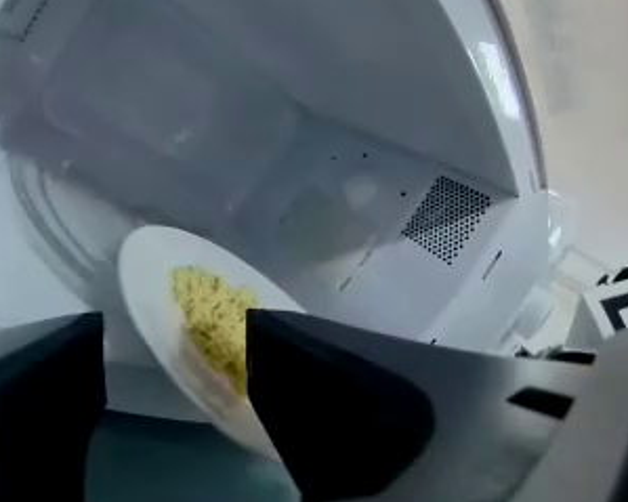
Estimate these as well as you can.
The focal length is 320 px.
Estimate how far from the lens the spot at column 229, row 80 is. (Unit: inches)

12.4 in

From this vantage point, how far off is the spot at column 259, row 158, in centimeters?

39.3 cm

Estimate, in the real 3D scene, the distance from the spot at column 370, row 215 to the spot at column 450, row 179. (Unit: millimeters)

72 mm

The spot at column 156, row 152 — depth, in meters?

0.313 m

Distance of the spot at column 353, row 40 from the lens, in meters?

0.162 m

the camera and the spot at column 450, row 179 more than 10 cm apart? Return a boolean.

True

